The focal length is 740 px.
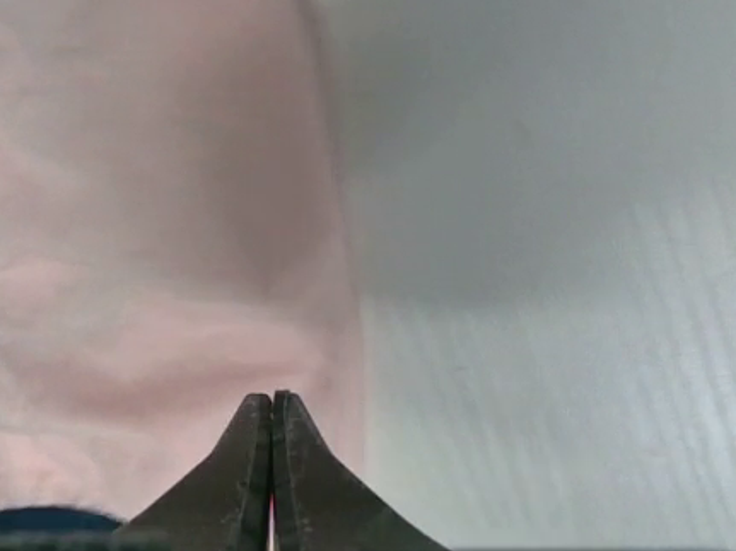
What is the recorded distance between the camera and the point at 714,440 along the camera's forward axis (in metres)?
0.163

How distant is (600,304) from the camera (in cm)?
15.3

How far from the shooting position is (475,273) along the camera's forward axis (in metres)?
0.157

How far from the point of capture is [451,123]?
142mm

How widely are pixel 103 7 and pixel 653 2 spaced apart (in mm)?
103

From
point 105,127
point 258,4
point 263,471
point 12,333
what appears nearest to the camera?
point 263,471

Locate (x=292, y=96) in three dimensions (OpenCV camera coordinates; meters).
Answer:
(-0.015, -0.036, 0.147)

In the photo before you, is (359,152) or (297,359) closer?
(359,152)

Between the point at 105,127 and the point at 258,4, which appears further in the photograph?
the point at 105,127

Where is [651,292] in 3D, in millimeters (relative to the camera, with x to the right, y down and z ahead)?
(54, 3, 149)

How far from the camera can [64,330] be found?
0.632 feet

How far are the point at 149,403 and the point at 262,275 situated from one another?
0.188ft

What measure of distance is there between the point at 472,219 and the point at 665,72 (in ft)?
0.137

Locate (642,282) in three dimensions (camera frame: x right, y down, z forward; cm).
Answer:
(5.2, 0.1, 14.9)

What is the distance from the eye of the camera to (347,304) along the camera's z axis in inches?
6.65

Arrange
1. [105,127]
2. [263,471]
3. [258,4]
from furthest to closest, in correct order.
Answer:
[105,127], [258,4], [263,471]

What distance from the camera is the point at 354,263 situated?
0.163 m

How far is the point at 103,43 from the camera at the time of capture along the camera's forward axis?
152 mm

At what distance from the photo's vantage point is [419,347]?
170 millimetres

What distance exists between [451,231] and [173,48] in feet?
0.222

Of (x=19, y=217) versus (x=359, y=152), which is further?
(x=19, y=217)

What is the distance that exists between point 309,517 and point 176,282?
0.349 feet
